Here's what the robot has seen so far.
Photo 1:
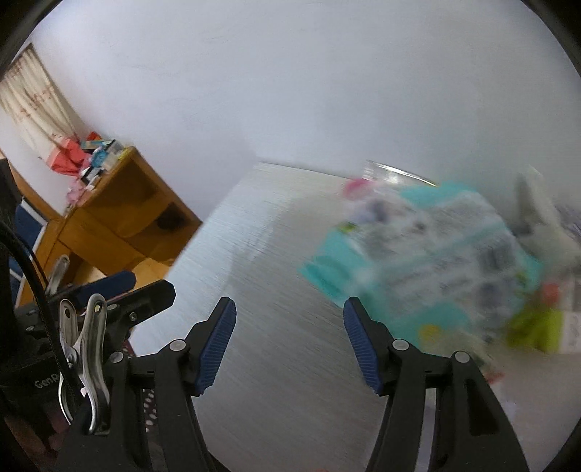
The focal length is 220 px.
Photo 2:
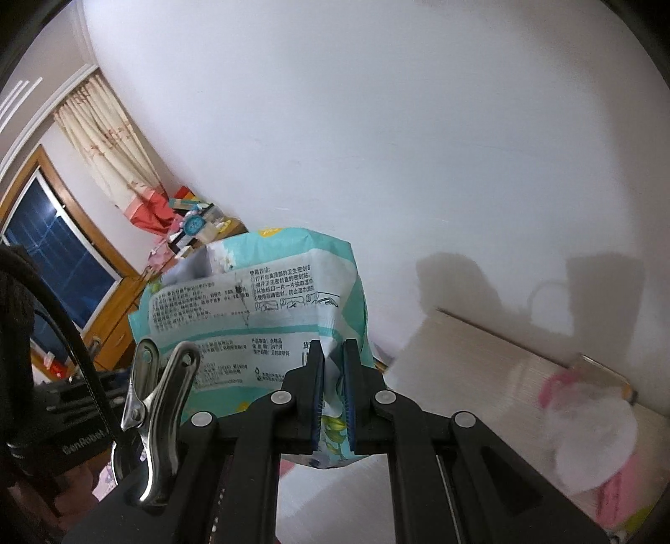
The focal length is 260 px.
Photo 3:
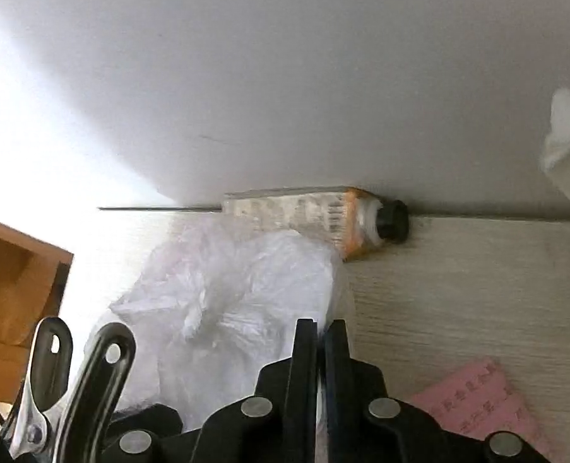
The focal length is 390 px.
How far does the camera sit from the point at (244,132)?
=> about 7.4 inches
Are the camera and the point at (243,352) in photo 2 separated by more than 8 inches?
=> no
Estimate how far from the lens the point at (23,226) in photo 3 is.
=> about 32.5 inches
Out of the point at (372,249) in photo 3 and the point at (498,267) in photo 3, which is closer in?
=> the point at (498,267) in photo 3
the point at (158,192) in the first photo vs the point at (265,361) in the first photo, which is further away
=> the point at (158,192) in the first photo
